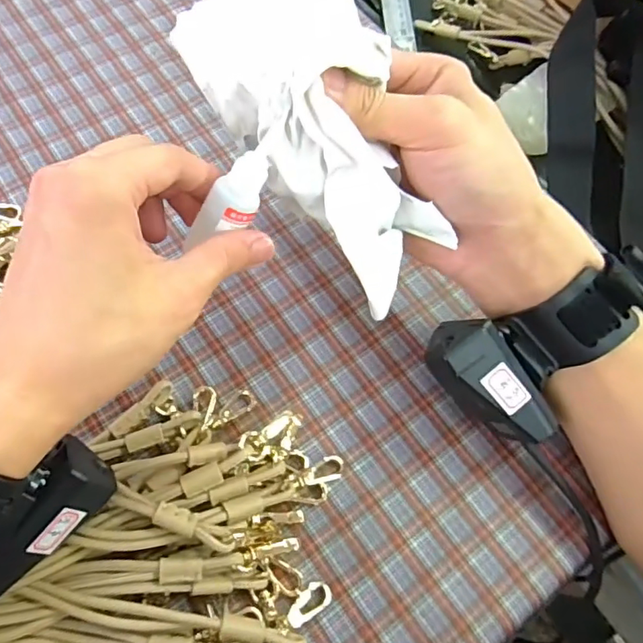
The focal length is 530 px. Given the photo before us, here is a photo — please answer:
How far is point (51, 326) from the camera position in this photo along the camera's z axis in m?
0.183

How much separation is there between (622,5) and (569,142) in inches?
4.85

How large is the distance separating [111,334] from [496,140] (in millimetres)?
181

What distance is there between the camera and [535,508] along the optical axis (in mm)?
320

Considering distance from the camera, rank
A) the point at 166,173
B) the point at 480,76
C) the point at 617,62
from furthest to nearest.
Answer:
the point at 480,76
the point at 617,62
the point at 166,173

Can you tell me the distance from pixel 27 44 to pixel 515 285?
38.3 centimetres

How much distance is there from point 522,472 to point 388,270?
144 millimetres

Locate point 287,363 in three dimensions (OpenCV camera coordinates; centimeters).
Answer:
(-2.3, 2.5, 31.9)

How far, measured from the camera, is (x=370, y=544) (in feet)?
0.957

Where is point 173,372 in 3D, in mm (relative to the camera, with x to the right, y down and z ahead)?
(-88, 29, 302)

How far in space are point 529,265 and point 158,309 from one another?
0.576 feet

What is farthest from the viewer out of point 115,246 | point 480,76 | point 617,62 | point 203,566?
point 480,76

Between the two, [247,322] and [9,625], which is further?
[247,322]

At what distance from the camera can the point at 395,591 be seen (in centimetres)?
28.7

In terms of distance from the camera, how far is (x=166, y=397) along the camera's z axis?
28.8cm

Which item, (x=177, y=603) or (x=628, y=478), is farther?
(x=628, y=478)

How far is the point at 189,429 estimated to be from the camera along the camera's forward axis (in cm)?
27.8

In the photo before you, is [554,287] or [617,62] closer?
[554,287]

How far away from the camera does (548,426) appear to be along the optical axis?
289 mm

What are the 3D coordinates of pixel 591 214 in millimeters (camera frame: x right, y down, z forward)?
(208, -86, 451)

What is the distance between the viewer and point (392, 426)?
1.045 ft

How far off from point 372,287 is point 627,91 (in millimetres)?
317

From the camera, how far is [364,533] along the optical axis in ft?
0.964
